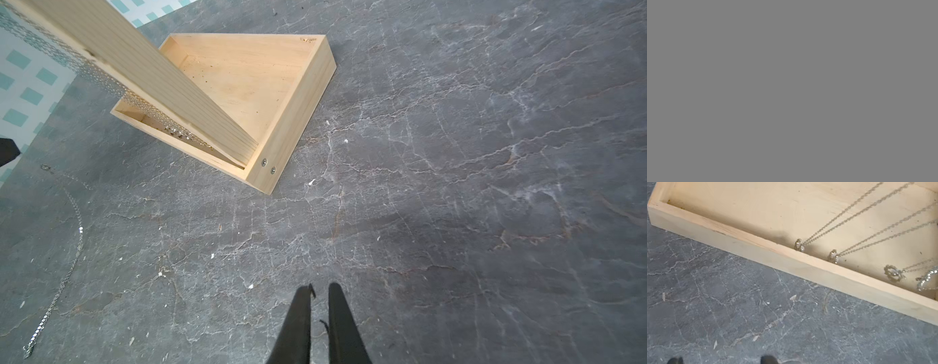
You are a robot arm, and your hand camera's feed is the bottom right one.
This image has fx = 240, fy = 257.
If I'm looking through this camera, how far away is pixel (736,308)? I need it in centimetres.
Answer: 20.3 centimetres.
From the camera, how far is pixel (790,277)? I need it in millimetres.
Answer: Looks like 231 millimetres.
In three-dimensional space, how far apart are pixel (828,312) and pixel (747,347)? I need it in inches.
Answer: Close to 3.2 inches.
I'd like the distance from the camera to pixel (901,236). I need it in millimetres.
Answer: Roughly 297 millimetres.
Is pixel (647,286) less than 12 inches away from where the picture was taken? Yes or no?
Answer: Yes.
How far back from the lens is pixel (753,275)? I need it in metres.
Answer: 0.216 metres from the camera.
